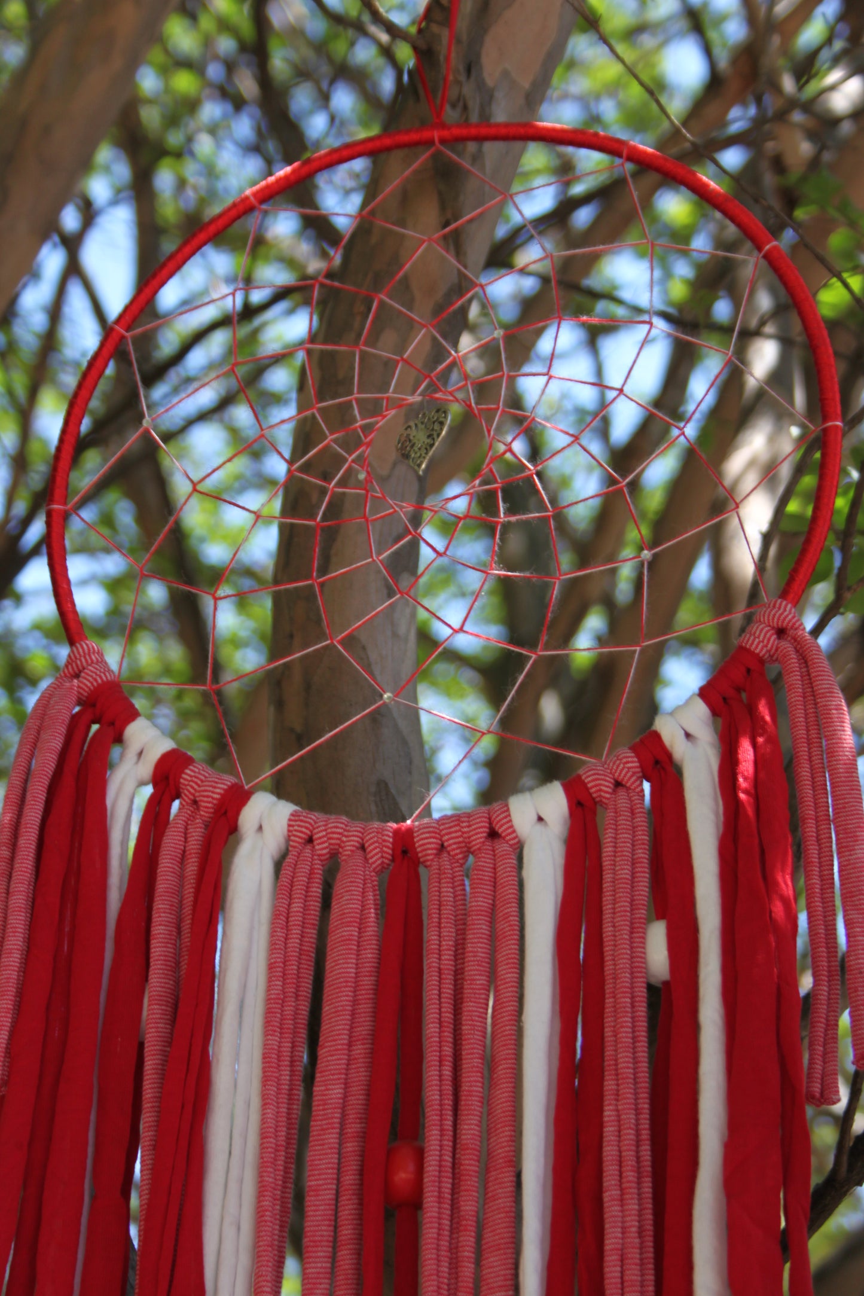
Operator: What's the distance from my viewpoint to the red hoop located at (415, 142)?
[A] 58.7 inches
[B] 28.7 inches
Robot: B
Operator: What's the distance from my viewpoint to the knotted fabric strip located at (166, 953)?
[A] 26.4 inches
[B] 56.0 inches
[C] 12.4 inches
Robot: A
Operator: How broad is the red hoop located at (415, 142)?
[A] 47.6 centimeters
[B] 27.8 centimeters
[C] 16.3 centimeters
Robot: B
